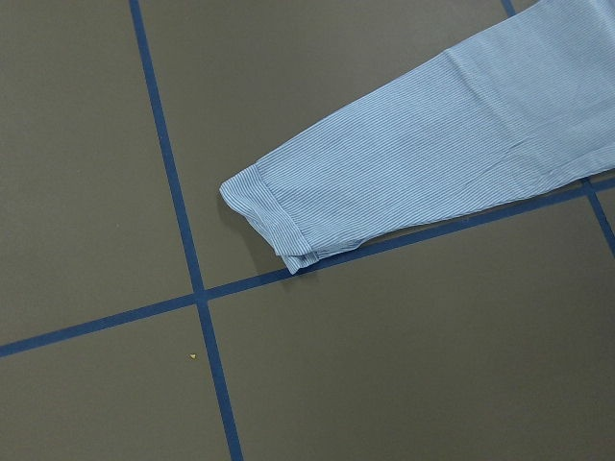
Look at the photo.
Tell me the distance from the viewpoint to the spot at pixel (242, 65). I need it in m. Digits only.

0.469

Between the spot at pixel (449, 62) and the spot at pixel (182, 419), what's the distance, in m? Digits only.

0.441

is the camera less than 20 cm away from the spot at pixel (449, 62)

no

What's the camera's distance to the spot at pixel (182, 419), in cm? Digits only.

38.9

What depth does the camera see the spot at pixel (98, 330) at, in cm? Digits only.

40.3

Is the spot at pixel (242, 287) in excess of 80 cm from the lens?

no

